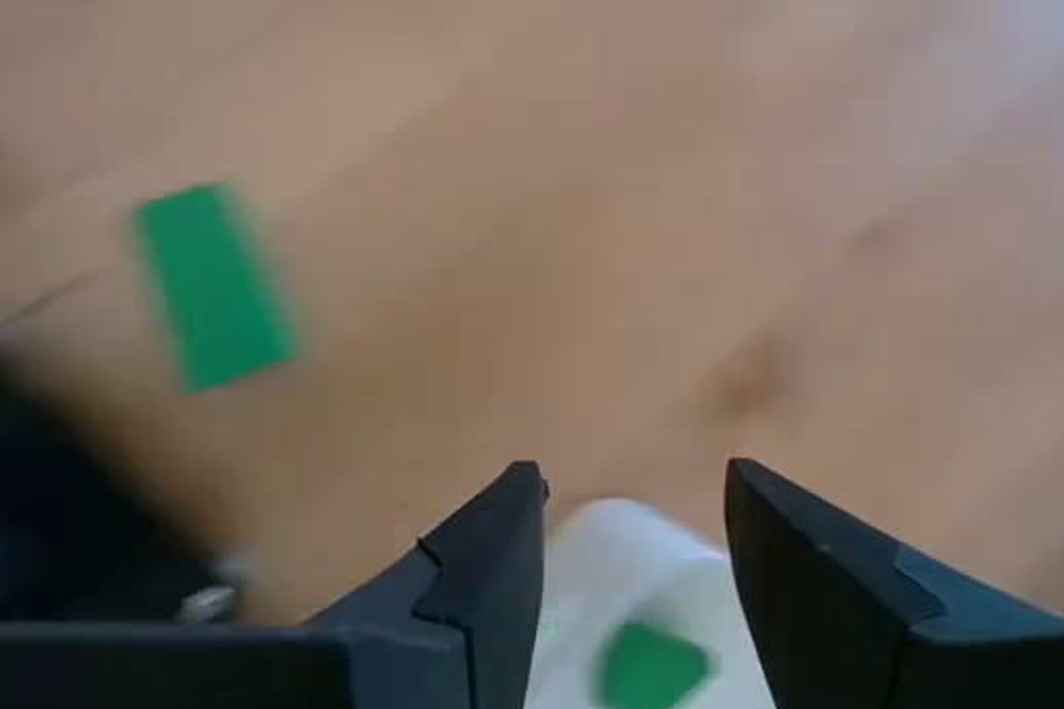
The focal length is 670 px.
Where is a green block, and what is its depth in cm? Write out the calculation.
Position in the image: (233, 338)
Opposite edges: (184, 192), (243, 373)
Size in pixels = sqrt((243 - 184)^2 + (373 - 192)^2) = 190 px
Real size ≈ 5.9 cm
Depth = focal length * real size / size in pixels = 670 * 5.9 / 190 = 20.8 cm
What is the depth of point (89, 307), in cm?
20.3
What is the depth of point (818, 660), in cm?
6.7
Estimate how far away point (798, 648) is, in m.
0.072
